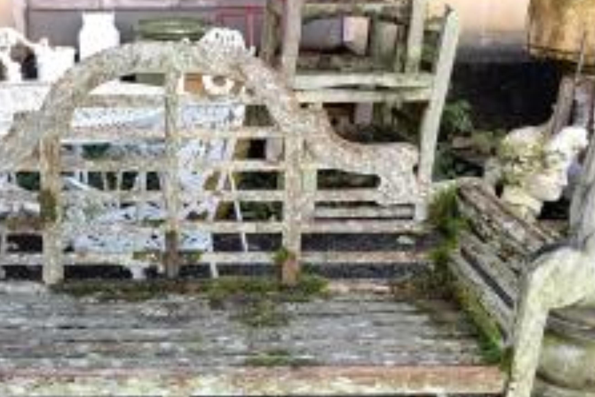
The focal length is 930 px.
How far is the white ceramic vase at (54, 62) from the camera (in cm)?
554.7
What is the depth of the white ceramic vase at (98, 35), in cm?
587.5
